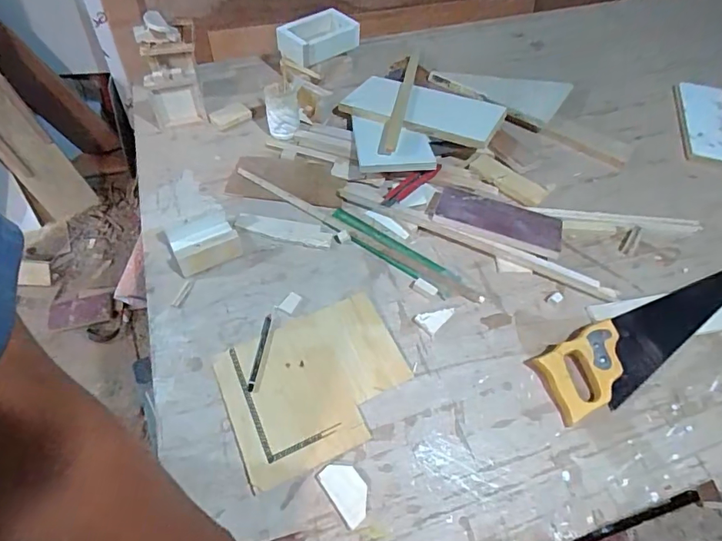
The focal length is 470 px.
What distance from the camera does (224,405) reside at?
64.8 cm

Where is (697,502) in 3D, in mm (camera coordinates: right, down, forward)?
(792, 545, 1163)

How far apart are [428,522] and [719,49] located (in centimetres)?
138.4

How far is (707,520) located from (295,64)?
143.1 cm

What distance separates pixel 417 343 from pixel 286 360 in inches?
7.69

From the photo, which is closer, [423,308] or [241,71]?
[423,308]

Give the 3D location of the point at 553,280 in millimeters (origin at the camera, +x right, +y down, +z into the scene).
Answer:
(311, 16, 770)

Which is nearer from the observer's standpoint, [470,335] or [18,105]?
[470,335]

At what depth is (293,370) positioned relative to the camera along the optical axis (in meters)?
0.68

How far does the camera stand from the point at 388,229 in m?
0.84

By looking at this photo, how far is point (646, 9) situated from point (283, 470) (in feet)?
4.90

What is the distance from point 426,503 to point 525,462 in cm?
14.0

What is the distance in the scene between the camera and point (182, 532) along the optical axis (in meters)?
0.38

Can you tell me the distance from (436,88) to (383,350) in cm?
65.0

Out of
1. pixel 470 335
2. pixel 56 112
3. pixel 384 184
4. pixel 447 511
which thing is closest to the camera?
pixel 447 511

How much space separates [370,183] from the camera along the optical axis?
0.89 meters

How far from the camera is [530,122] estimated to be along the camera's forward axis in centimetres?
99.1

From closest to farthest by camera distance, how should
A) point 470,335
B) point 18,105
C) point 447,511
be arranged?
1. point 447,511
2. point 470,335
3. point 18,105

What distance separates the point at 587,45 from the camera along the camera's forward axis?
122.4 centimetres

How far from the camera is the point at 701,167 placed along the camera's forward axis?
37.35 inches

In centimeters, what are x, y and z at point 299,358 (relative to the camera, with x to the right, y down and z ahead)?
(-9.0, 12.7, 69.1)

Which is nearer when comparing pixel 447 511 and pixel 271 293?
pixel 447 511

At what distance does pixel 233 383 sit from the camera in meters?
0.66
